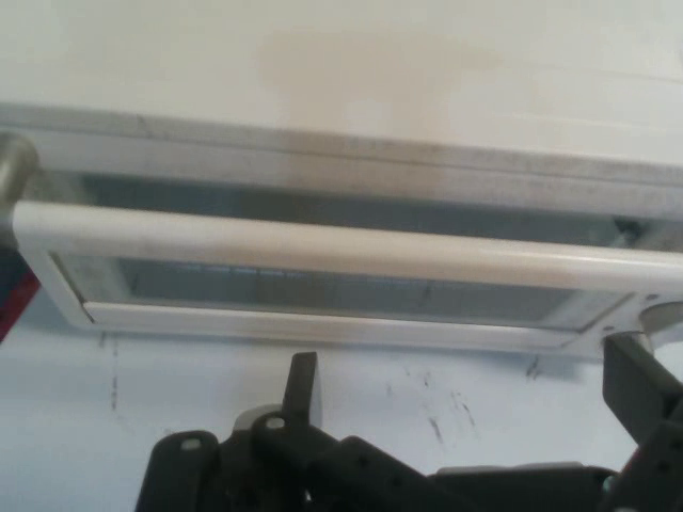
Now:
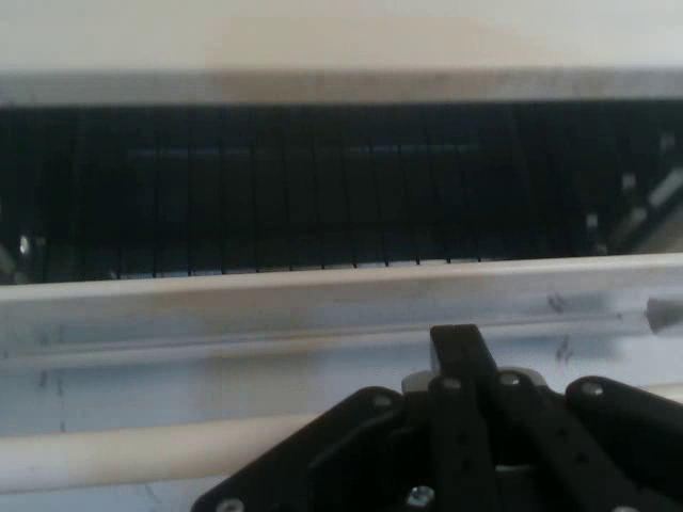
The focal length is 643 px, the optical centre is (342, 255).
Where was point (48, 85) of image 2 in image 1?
[178, 132]
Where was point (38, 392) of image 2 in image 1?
[99, 350]
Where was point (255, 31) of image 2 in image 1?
[317, 109]
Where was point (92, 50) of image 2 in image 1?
[209, 112]
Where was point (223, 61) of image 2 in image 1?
[294, 128]
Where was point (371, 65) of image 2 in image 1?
[392, 140]
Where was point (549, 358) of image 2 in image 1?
[520, 374]
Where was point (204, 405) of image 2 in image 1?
[230, 377]
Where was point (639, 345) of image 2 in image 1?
[599, 372]
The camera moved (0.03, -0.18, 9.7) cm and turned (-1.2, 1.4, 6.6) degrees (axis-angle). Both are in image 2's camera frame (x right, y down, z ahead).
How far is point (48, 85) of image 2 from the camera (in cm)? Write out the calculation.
Match in image 1: (178, 132)
Lens distortion: small
With the camera's turn undone = (178, 132) rotated by (1.2, -1.4, -6.6) degrees = (146, 138)
Shift in x = 146 - 48 = 98 px
Pixels from centre = 146 - 342 = -196 px
Depth = (focal length * move right - pixels from centre * move ahead) / shift = (643 * 0.03 - (-196) * 9.7) / 98 = (19.29 - (-1901.2)) / 98 = 1920.49 / 98 = 19.6 cm
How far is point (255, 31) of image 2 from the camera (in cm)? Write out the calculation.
Match in image 1: (317, 109)
Lens distortion: small
With the camera's turn undone = (317, 109) rotated by (1.2, -1.4, -6.6) degrees = (284, 99)
Shift in y = 99 - 31 = 68 px
Pixels from centre = 99 - 255 = -156 px
Depth = (focal length * move down - pixels from centre * move ahead) / shift = (643 * (-0.18) - (-156) * 9.7) / 68 = (-115.74 - (-1513.2)) / 68 = 1397.46 / 68 = 20.6 cm
